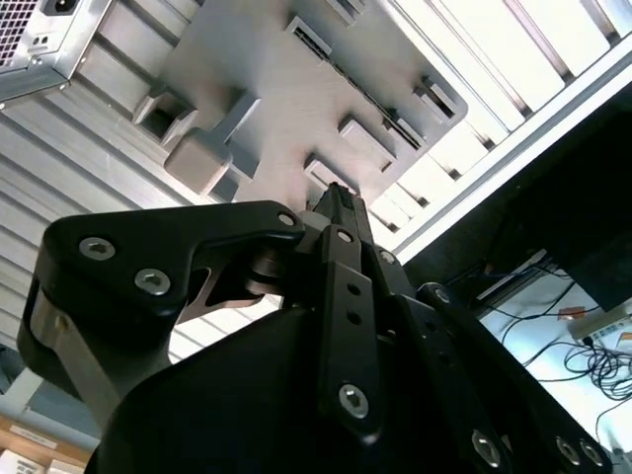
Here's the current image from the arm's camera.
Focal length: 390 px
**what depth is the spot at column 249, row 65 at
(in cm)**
32.0 cm

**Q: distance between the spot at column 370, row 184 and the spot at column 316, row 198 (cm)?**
5.4 cm

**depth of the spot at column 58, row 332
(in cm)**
7.9 cm

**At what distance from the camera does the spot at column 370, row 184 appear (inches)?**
14.6 in

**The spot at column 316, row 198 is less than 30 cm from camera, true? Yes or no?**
no

